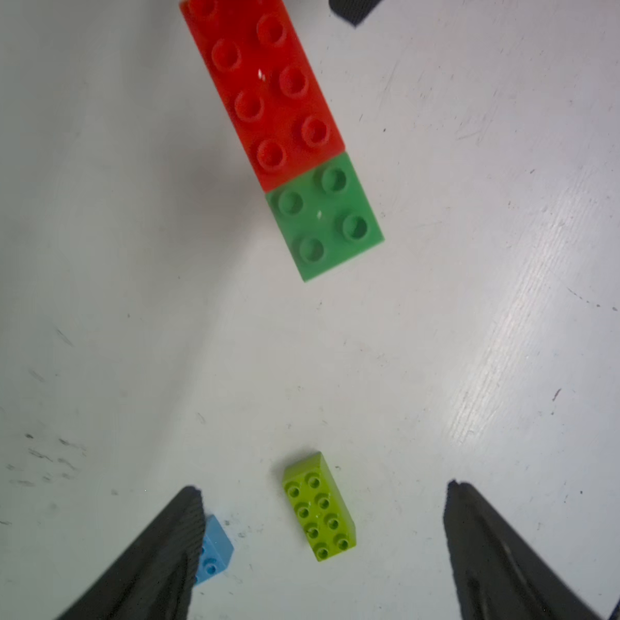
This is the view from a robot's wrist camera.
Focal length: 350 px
The side of the image the blue brick at (215, 558) must move toward to reach the green brick at (311, 492) is the right.
The vertical direction in the image that takes the gripper away from the blue brick at (215, 558) is up.
